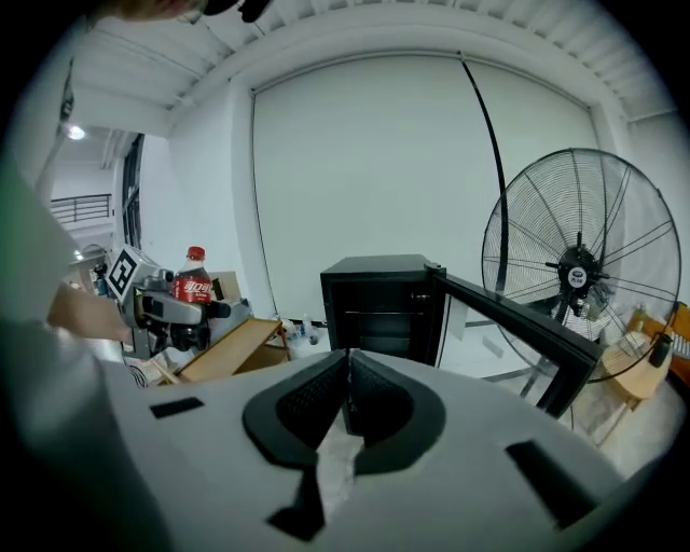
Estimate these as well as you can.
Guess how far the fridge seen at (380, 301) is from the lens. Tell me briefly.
About 616 millimeters.
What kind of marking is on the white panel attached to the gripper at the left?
It has a black-and-white square marker pattern, like a fiducial tag.
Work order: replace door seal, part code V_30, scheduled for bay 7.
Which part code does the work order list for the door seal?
The work order lists part code V_30.
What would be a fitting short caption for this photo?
Gripper view of an open mini fridge and a large fan
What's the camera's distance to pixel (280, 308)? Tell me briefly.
Close to 1331 millimeters.
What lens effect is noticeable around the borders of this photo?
Fisheye distortion with dark, rounded corners
